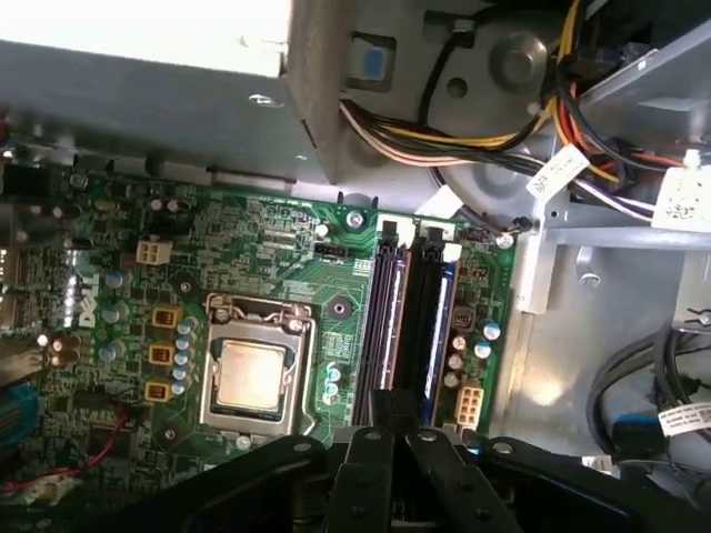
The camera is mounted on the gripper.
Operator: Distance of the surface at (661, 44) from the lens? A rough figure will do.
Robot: 125 millimetres
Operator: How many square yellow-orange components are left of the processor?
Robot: Three
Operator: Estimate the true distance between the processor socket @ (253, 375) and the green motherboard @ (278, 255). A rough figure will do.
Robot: 59 millimetres
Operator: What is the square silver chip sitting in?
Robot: The processor socket
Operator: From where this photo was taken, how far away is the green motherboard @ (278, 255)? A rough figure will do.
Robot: 211 millimetres
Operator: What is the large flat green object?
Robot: A motherboard
